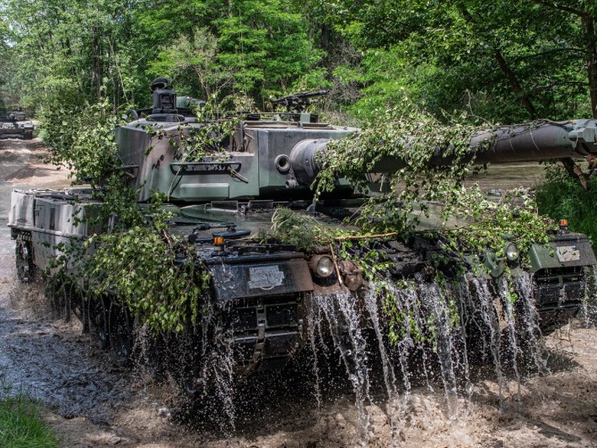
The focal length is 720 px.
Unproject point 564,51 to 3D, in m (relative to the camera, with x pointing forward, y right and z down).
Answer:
(9.70, 3.62, -2.34)

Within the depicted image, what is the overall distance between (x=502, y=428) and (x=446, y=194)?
1890mm

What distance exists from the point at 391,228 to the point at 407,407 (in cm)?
148

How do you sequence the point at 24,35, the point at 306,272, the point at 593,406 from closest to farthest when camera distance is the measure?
the point at 306,272, the point at 593,406, the point at 24,35

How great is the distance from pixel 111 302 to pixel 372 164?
278 cm

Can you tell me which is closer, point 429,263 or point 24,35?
point 429,263

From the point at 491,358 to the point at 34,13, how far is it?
27.5m

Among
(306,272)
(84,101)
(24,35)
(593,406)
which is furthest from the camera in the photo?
(24,35)

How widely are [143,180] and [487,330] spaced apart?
357cm

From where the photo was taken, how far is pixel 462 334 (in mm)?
5957

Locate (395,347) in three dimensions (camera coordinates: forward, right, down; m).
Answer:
(6.50, 0.88, 1.12)

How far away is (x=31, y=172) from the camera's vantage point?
28216mm

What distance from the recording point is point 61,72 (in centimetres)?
2899

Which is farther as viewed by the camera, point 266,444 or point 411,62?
point 411,62

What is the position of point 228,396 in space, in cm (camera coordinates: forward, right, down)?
(524, -51, 125)

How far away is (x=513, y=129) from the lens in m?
4.63

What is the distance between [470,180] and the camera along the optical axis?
56.5ft

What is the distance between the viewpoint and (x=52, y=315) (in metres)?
9.09

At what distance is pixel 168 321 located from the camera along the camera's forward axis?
4.89 metres

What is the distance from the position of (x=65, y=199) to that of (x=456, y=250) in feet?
16.0

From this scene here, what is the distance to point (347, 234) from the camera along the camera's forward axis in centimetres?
566

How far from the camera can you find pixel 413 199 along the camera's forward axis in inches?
222

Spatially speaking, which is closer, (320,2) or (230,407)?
(230,407)
